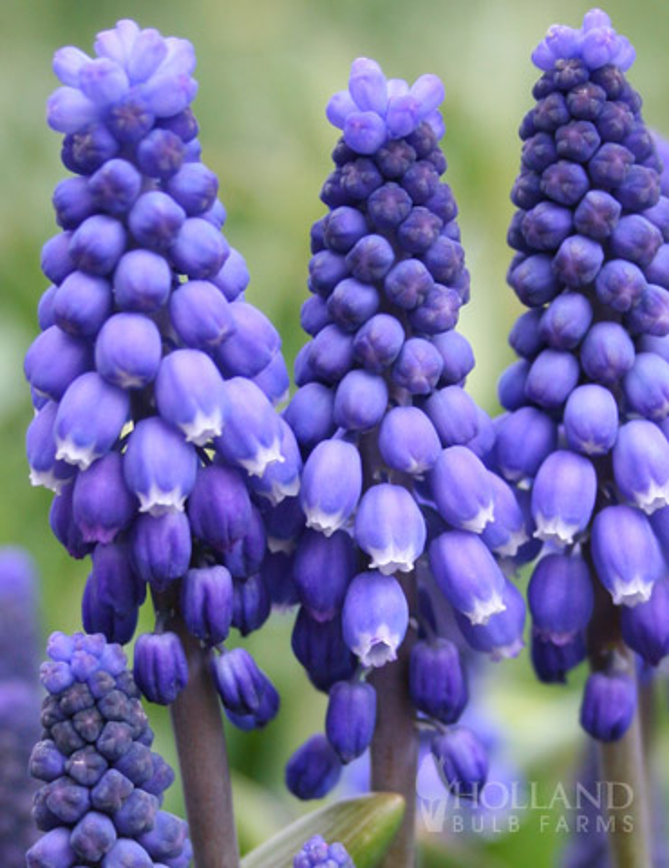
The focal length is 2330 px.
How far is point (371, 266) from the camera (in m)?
0.142
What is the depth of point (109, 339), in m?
0.134
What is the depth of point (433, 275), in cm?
14.3
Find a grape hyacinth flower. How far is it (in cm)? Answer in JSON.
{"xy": [389, 449], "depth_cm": 14.3}
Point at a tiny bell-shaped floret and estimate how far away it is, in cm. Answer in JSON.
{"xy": [89, 420], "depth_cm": 13.5}
